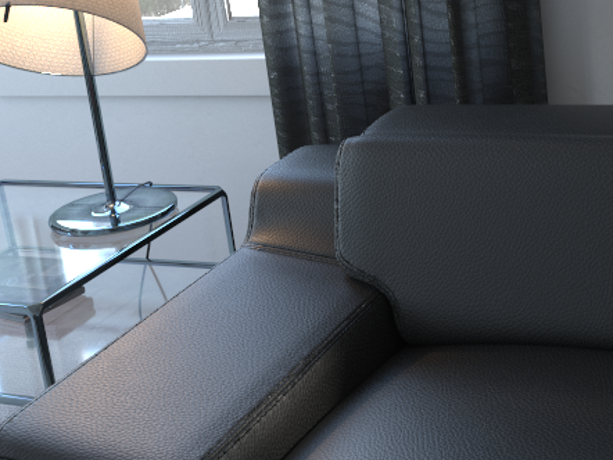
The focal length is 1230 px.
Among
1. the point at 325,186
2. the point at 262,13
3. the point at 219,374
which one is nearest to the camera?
the point at 219,374

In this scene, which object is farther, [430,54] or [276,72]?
[276,72]

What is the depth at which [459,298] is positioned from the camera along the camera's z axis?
1834 millimetres

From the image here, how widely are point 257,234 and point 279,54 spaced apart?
613mm

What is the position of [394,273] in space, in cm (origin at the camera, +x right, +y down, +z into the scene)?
(13, 7, 188)

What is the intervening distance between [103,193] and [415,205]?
0.86m

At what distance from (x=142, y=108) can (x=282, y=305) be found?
1.18 meters

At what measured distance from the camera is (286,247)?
204cm

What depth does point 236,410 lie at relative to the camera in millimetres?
1600

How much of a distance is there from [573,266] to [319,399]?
405mm

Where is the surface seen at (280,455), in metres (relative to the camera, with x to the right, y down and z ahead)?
(-0.03, 0.29, 1.63)

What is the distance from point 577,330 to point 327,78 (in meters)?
0.98

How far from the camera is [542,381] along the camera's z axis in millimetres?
1655

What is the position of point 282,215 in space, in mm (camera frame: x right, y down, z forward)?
(-39, -25, 2067)

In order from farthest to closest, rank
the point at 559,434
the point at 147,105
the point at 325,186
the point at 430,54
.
the point at 147,105 > the point at 430,54 > the point at 325,186 > the point at 559,434

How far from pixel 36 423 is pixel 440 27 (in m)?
1.16

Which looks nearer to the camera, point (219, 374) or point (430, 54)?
point (219, 374)

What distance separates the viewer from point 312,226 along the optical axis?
2.04 metres

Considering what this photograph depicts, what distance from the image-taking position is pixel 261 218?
6.85 feet

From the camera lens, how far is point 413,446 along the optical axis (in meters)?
1.53

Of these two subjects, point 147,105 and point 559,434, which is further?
point 147,105

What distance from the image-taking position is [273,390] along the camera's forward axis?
165 centimetres

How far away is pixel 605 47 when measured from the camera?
2347mm
